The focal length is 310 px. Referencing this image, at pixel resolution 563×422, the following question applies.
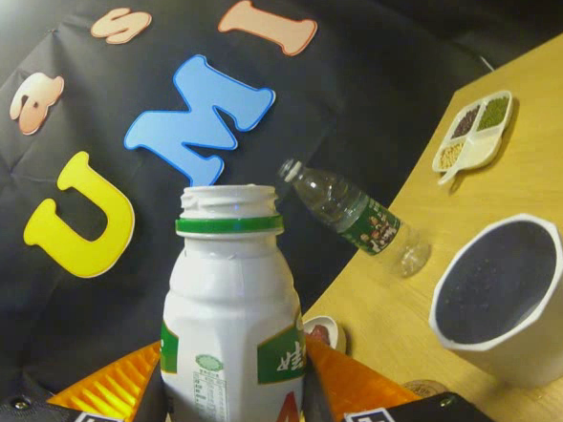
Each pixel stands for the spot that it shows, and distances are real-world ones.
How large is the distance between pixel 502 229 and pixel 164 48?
95.5 centimetres

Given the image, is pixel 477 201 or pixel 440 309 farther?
pixel 477 201

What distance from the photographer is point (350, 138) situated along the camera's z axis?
77.0 centimetres

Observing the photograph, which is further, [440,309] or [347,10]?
[347,10]

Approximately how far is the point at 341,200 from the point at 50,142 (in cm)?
85.4

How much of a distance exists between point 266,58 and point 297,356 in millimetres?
866

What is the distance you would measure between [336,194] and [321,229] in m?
0.401

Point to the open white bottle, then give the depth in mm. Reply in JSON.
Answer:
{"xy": [231, 339], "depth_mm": 88}

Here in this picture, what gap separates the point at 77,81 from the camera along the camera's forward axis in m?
0.742

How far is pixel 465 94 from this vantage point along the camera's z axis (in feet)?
2.132

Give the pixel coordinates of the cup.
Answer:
[511, 310]

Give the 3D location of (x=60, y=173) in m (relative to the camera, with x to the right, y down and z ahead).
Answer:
(-0.609, -0.127, 0.712)

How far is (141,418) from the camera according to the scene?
69mm

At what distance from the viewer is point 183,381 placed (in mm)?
90

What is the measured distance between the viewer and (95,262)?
2.275ft

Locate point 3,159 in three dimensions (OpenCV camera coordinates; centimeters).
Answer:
(-87.7, -20.0, 69.7)

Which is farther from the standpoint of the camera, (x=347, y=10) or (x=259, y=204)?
(x=347, y=10)

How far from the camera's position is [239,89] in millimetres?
768

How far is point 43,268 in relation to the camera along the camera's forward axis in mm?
669
